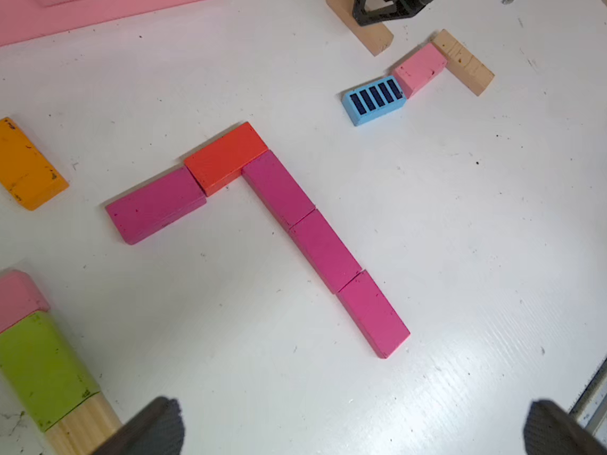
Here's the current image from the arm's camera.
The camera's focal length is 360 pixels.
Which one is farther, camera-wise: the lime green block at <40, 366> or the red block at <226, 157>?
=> Looks like the red block.
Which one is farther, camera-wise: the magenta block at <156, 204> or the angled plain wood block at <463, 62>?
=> Looks like the angled plain wood block.
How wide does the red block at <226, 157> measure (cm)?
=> Best guess: 3.3 cm.
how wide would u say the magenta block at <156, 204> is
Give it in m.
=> I'd say 0.032 m.
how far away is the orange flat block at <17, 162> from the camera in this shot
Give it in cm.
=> Around 23.9 cm.
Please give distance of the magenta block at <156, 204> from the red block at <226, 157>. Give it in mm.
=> Approximately 59 mm.
